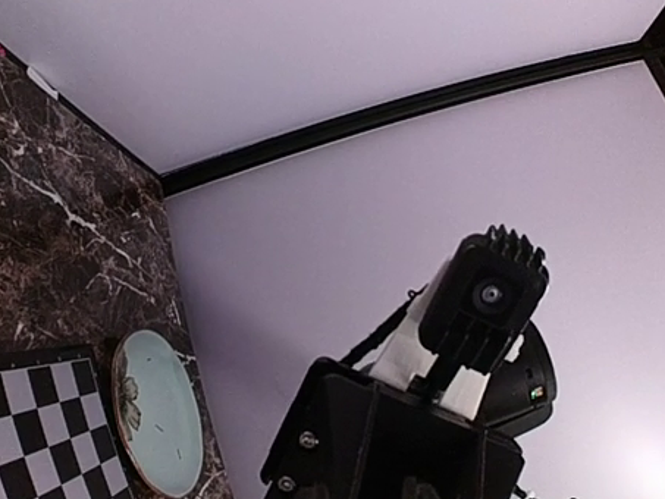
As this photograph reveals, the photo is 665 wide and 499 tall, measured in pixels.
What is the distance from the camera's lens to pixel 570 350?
0.729 m

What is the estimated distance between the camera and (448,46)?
718 millimetres

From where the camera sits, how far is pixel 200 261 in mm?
857

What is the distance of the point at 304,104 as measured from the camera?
0.784 m

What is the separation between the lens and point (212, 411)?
30.95 inches

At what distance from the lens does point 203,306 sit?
83.7 cm

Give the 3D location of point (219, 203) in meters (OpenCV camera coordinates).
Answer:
(-0.201, -0.082, 0.881)

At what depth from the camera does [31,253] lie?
1.359ft

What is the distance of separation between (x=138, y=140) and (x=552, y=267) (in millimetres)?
686

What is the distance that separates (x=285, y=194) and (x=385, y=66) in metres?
0.278

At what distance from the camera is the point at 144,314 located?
61.4cm

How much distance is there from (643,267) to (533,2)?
471 mm

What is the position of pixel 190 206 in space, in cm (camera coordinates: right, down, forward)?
(-25.8, -7.8, 88.8)

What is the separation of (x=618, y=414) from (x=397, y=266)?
0.442 meters

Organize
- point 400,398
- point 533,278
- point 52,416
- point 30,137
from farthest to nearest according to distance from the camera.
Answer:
point 30,137, point 52,416, point 400,398, point 533,278

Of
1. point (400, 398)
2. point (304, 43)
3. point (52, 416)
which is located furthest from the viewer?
point (304, 43)

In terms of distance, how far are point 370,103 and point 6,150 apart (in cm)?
58.9

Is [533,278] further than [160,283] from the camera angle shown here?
No

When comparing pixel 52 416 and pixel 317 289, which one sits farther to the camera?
pixel 317 289

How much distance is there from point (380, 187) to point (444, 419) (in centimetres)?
67.8

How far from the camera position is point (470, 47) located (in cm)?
74.0

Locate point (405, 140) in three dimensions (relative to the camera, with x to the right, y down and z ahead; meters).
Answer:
(0.128, -0.191, 0.860)

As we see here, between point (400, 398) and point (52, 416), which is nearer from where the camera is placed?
point (400, 398)
